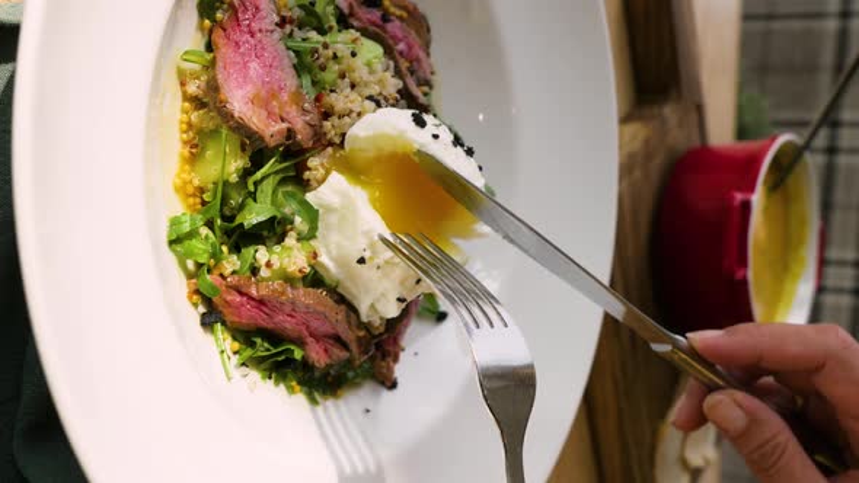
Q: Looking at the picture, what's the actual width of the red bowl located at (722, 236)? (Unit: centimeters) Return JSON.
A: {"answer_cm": 9}
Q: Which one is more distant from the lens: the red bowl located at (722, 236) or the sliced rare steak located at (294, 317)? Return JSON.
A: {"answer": "red bowl"}
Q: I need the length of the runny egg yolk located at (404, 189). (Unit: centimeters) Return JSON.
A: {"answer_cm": 5}
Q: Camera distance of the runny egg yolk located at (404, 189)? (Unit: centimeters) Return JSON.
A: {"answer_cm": 42}
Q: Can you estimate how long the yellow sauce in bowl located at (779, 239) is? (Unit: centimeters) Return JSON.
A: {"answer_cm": 9}
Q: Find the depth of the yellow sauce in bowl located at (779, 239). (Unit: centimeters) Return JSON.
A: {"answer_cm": 62}
